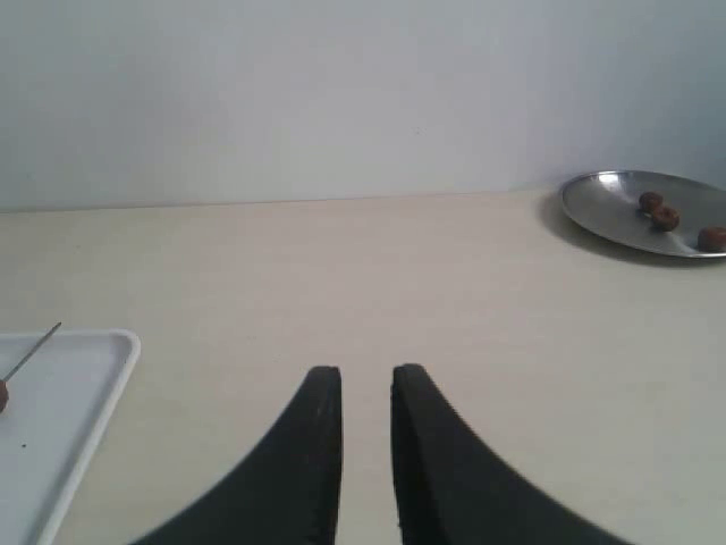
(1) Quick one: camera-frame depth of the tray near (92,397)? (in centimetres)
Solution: 38.2 centimetres
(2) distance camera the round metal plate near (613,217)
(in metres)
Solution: 0.657 metres
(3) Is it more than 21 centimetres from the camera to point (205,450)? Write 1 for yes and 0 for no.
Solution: 1
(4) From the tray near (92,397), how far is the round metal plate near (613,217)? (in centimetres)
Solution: 56.7 centimetres
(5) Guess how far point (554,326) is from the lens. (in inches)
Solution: 18.2 inches
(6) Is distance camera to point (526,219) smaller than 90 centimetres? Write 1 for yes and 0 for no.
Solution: 1
